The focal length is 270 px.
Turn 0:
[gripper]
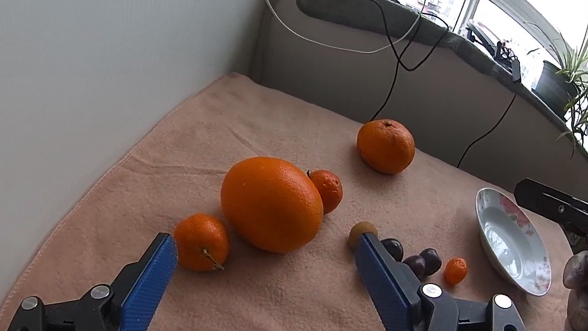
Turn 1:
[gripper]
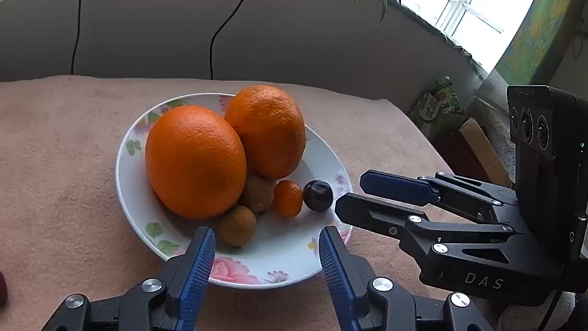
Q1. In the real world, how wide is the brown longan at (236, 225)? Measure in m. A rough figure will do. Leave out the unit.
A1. 0.03

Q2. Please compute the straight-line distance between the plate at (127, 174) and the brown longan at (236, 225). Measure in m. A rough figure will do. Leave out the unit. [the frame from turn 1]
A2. 0.08

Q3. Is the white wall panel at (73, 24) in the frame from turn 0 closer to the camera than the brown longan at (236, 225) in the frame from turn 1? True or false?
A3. True.

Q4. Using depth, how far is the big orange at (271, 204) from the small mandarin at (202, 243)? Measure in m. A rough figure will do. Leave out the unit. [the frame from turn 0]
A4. 0.05

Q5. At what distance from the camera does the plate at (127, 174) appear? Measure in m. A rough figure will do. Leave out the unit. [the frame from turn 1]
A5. 0.16

